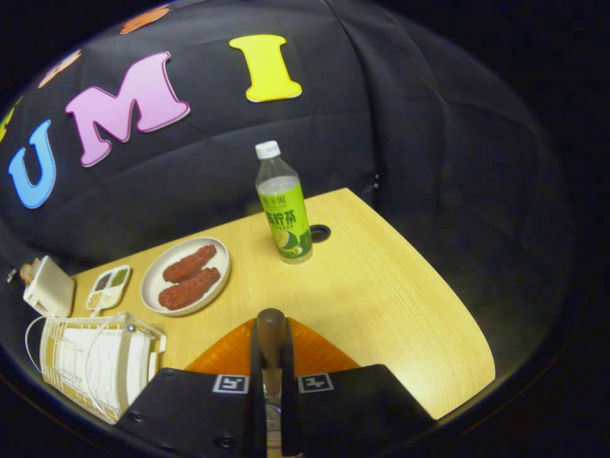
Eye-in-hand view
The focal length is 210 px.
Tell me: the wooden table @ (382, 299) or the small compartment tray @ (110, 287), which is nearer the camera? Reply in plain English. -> The wooden table is nearer.
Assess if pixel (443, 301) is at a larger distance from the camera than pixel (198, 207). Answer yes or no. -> No
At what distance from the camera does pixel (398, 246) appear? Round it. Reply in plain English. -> It's 13 inches away.
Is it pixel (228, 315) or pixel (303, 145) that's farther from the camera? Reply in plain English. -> It would be pixel (303, 145).
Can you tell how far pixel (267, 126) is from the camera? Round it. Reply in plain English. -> Its depth is about 19 inches.
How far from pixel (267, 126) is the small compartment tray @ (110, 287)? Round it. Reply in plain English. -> Roughly 25 inches in a straight line.
